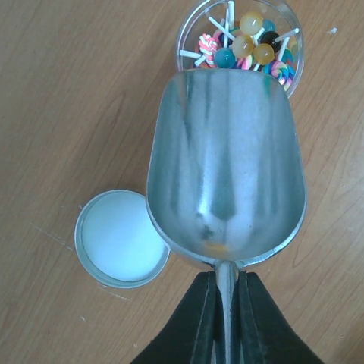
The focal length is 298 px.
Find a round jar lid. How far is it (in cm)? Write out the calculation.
Position in the image: (120, 238)
Opposite edges: (95, 196), (140, 286)
Span in pixels = √((140 − 95)² + (286 − 196)²) = 101 px
Actual span ≈ 8.8 cm
Depth = focal length × actual span / span in pixels = 298 × 8.8 / 101 = 26.0 cm
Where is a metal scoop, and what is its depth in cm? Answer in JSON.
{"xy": [226, 167], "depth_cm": 11.4}
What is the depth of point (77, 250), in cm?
25.8
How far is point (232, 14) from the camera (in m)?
0.200
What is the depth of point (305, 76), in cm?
24.1
